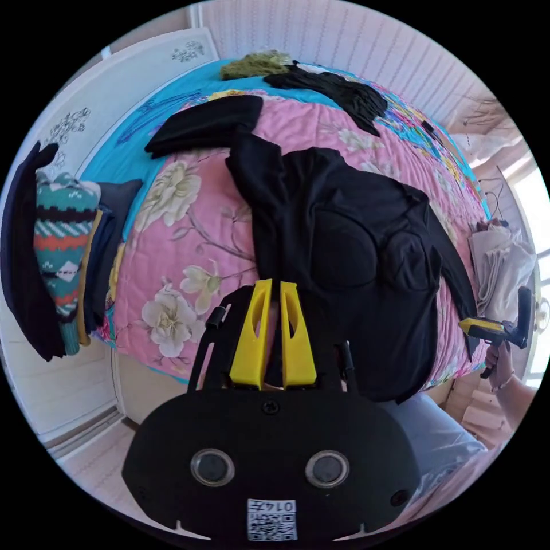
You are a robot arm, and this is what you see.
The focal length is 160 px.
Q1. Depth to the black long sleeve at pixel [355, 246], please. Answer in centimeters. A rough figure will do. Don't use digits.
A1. twenty-seven centimetres

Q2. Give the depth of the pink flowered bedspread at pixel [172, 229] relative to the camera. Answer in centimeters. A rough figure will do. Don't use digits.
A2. twenty-seven centimetres

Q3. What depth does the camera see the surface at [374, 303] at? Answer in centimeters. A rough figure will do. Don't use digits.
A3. twenty-eight centimetres

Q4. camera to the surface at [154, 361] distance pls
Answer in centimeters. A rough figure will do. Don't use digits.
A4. twenty-five centimetres

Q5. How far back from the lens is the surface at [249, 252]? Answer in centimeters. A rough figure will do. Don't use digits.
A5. twenty-eight centimetres

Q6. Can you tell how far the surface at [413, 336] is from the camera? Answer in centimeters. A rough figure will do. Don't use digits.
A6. twenty-eight centimetres

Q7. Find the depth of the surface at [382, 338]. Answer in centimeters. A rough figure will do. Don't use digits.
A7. twenty-eight centimetres

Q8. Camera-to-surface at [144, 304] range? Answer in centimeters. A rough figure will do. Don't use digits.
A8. twenty-five centimetres

